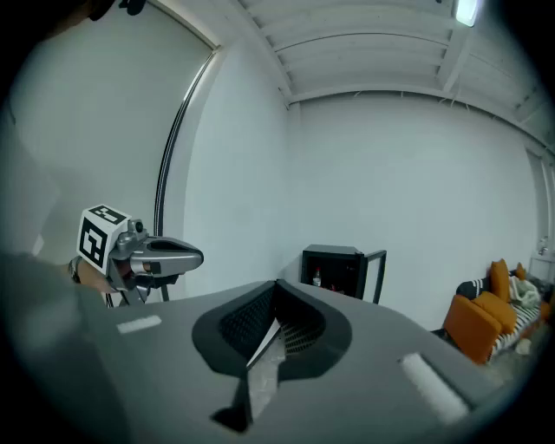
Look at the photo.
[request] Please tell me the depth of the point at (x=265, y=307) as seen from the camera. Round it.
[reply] Looks like 4in.
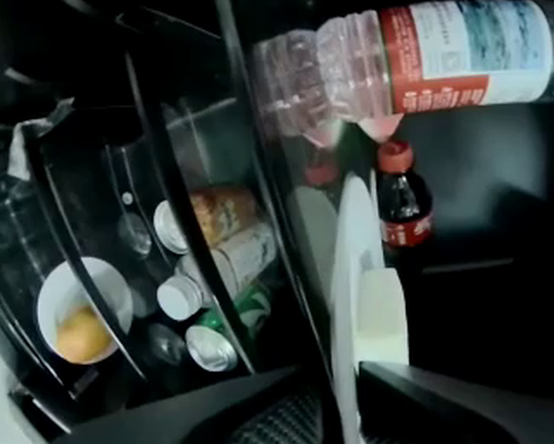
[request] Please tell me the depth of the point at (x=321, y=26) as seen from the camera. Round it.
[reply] Looks like 5in.
